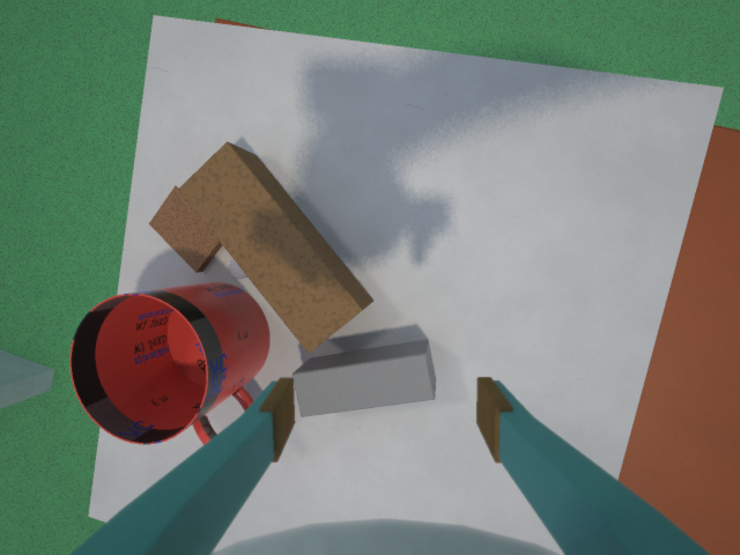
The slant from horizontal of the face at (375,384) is 0 deg.
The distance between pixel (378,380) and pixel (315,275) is 8cm.
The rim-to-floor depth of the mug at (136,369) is 9cm.
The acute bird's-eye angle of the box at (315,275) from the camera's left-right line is 50 deg.
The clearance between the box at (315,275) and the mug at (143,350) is 3cm.
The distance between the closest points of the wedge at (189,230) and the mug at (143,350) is 1cm.
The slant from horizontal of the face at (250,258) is 0 deg.
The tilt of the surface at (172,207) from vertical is 81 deg.
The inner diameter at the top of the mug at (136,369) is 9cm.
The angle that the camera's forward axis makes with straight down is 11 deg.
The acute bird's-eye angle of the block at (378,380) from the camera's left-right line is 11 deg.
